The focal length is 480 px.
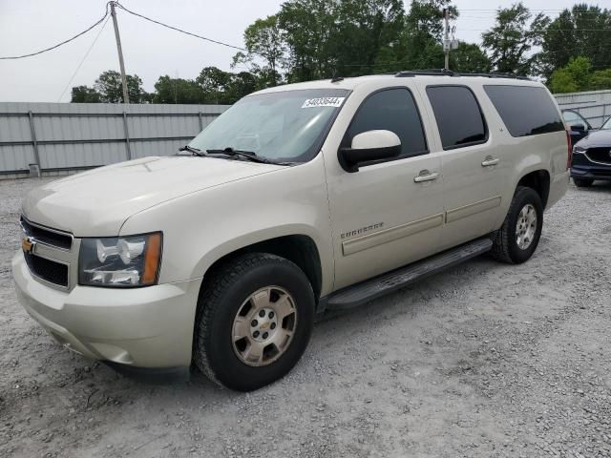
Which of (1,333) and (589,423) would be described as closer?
(589,423)

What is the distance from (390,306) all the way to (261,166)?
1.84m

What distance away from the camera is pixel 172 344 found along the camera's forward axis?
243 cm

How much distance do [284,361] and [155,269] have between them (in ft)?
3.43

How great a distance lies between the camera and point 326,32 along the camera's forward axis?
61.0 m

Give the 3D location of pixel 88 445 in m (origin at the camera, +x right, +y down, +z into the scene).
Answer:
(-1.10, 1.10, 2.44)

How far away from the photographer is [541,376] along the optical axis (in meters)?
2.94

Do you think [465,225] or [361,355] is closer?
[361,355]

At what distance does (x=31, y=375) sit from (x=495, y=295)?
12.0 feet

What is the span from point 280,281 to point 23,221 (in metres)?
1.63

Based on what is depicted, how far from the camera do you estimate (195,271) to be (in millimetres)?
2416

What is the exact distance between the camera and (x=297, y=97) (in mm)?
3619

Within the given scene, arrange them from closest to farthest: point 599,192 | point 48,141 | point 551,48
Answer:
point 599,192 < point 48,141 < point 551,48

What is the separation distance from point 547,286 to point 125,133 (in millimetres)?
14808

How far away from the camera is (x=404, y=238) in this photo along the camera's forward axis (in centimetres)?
356

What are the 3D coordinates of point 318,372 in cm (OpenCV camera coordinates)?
(8, 91, 307)

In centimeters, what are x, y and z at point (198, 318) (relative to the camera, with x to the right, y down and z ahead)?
(-57, 48, 257)

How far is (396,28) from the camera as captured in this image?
6116cm

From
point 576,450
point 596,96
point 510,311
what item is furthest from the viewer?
point 596,96

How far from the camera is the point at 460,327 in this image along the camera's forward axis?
3664 millimetres

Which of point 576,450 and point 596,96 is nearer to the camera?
point 576,450

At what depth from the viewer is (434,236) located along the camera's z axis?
3852mm

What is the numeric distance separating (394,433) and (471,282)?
2.45 meters
